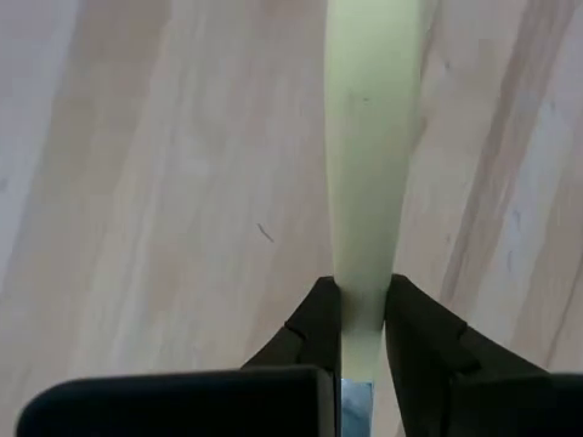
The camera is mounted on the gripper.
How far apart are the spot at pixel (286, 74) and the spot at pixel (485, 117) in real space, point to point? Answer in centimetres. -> Close to 11.0 centimetres.
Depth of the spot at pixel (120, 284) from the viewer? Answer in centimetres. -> The camera is 21.6 centimetres from the spot at pixel (120, 284).
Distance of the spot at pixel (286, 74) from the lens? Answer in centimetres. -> The spot at pixel (286, 74) sits about 21.2 centimetres away.
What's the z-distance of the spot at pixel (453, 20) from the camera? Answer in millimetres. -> It's roughly 205 millimetres from the lens.
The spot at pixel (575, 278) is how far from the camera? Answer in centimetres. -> 20.0 centimetres from the camera.
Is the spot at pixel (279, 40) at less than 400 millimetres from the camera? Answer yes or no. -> yes
